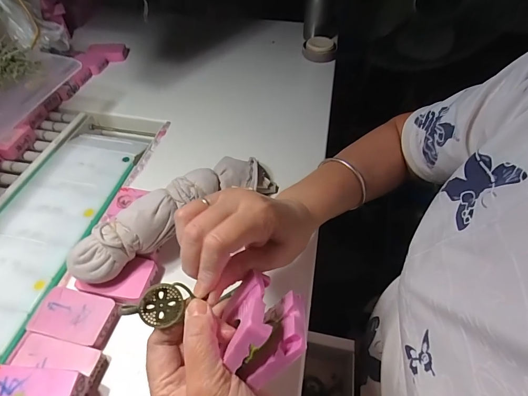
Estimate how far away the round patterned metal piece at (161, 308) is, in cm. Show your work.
Endpoints: (119, 311), (194, 296)
Physical span ~ 5.3 cm
Span in pixels = sqrt((194 - 119)**2 + (311 - 296)**2) = 76 px
Focal length ~ 320 px
Distance = focal length * physical span / span in pixels = 320 * 5.3 / 76 = 22.3 cm
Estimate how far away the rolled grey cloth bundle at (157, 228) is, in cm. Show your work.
Endpoints: (67, 268), (262, 166)
Physical span ~ 25.1 cm
Span in pixels = sqrt((262 - 67)**2 + (268 - 166)**2) = 220 px
Distance = focal length * physical span / span in pixels = 320 * 25.1 / 220 = 36.5 cm
